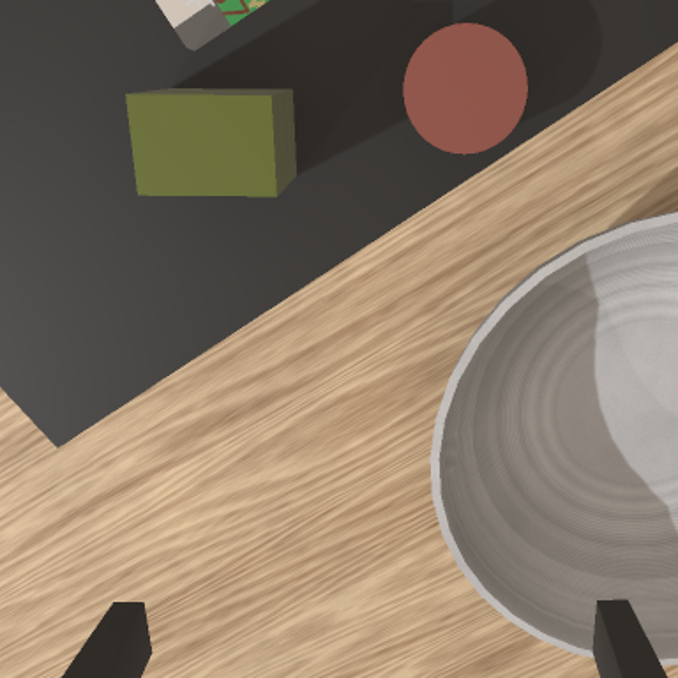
1. What distance lies between the cylinder seen at (465,89) and the tips of the gripper (centimetres)? A rough figure will do.
17 cm
2. Are my fingertips within 36 cm of the bowl seen at (666,435)?
Yes
3. fingertips to the block seen at (212,142), full move in tool frame pls
I need it in centimetres. A rough figure will do.
Left: 5 cm / up: 8 cm / forward: 11 cm
4. Along the gripper frame's vertical axis, how far is the spot at pixel (235,659) from where the gripper points (centimetres)? A rough figure will do.
Down: 16 cm
5. How far away is the spot at pixel (129,362) from the hand's fingertips (centimetres)? A rough figure will do.
19 cm
